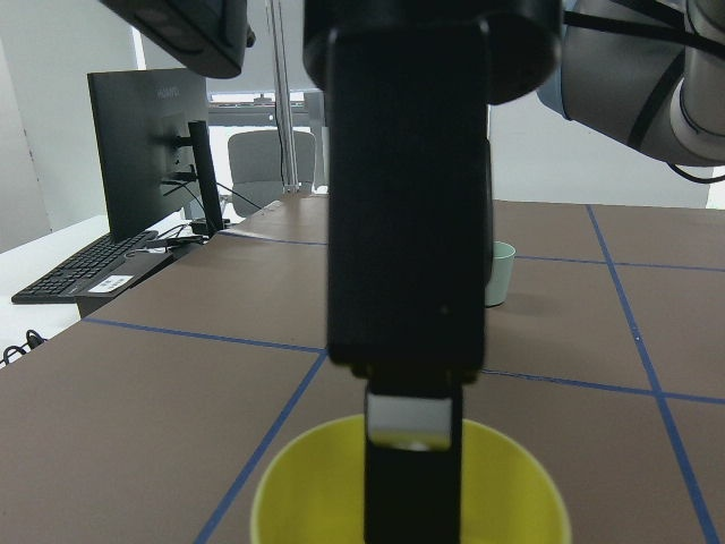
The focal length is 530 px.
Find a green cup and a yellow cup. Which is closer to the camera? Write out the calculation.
Green cup: at (504, 252), depth ≈ 80.5 cm
Yellow cup: at (308, 499), depth ≈ 21.1 cm
Comparison: 21.1 < 80.5
Closer to the camera: yellow cup
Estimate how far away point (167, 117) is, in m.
1.17
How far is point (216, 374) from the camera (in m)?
0.66
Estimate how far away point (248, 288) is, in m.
0.89
